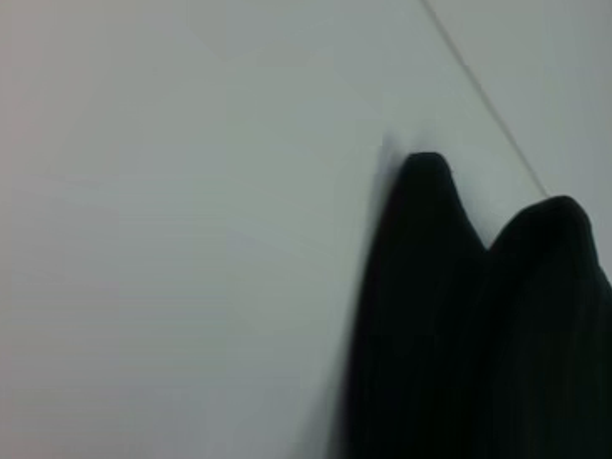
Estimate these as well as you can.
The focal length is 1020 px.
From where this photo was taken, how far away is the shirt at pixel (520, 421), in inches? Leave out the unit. 11
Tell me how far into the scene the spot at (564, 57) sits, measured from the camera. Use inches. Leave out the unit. 19
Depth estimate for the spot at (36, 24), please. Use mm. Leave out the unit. 193
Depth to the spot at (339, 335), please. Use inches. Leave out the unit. 10
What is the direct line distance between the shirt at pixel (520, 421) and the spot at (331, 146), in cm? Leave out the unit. 9
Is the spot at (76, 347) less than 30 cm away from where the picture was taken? yep
